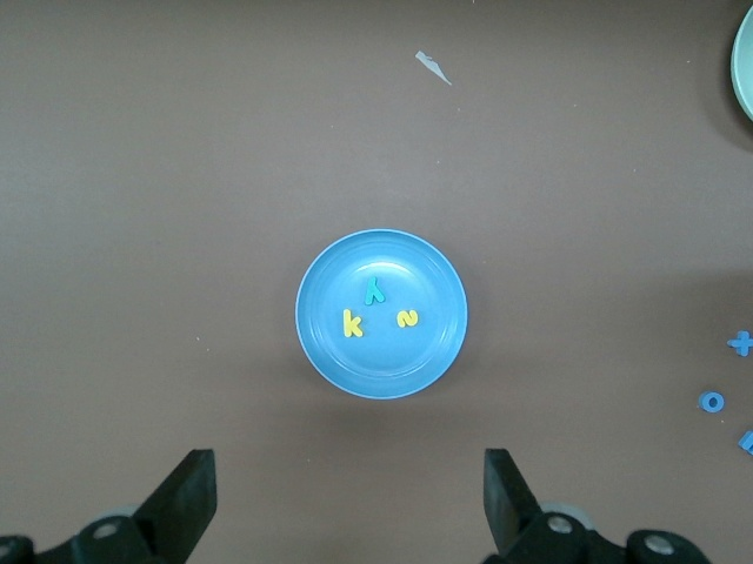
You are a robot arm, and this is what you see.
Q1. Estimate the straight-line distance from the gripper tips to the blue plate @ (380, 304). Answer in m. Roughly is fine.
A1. The blue plate @ (380, 304) lies roughly 0.38m from the fingertips.

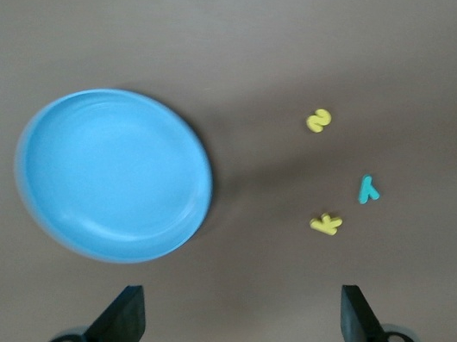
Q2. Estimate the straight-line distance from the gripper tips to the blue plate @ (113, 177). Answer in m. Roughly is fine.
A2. The blue plate @ (113, 177) lies roughly 0.27m from the fingertips.

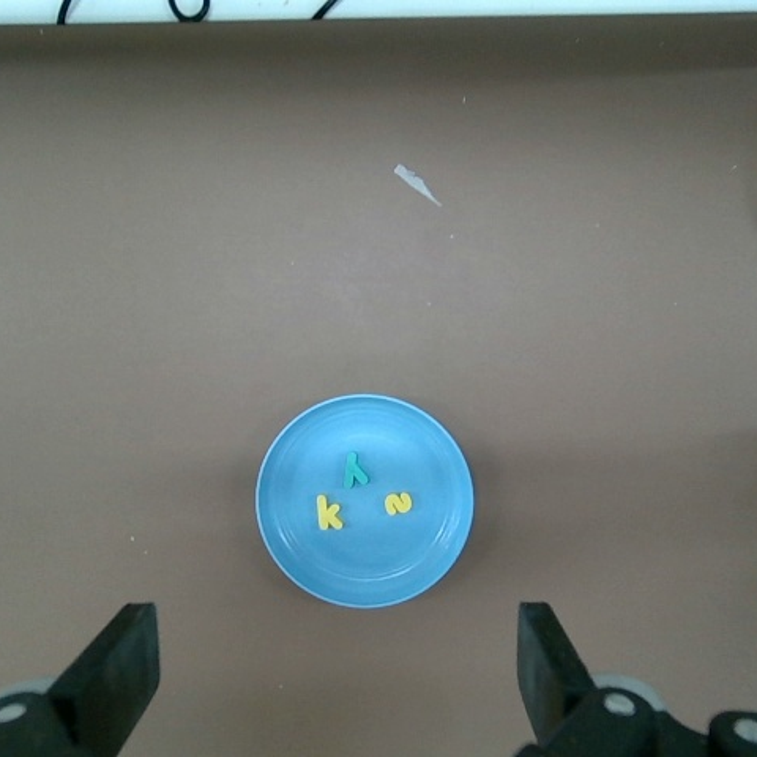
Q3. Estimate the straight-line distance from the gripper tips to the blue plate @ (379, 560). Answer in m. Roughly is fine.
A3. The blue plate @ (379, 560) lies roughly 0.42m from the fingertips.

